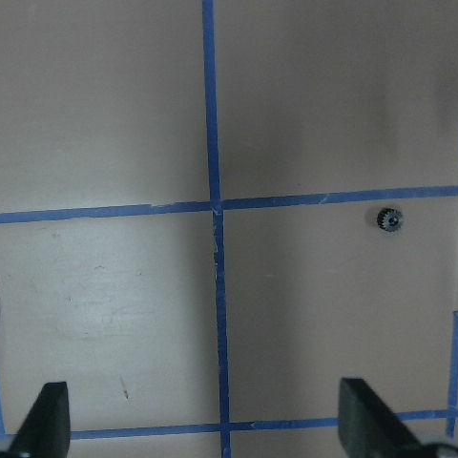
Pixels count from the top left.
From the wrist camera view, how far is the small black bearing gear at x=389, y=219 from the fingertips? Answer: 341 mm
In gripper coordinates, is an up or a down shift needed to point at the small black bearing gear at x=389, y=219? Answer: up
